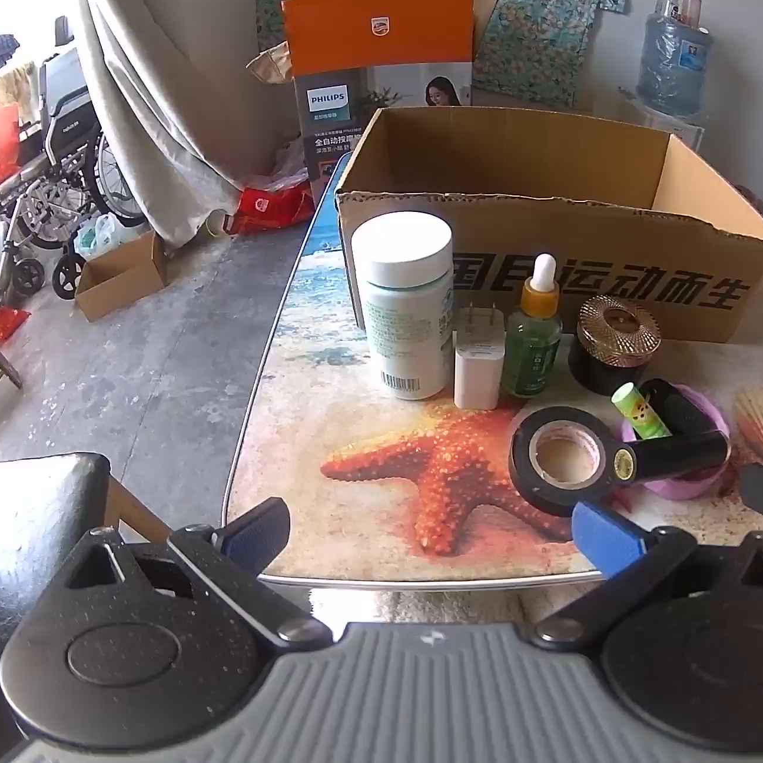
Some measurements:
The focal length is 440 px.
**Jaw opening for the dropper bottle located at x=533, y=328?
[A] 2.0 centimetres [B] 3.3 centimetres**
B

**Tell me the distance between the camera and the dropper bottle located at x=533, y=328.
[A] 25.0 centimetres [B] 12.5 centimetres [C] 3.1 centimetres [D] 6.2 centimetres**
A

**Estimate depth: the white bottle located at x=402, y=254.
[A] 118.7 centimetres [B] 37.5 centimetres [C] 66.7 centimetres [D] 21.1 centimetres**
D

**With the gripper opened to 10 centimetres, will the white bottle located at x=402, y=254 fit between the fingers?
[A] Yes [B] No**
A

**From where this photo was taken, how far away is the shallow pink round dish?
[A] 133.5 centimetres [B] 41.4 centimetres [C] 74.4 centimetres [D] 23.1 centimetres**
D

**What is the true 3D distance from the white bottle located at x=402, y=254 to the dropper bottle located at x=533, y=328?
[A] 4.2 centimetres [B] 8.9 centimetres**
B

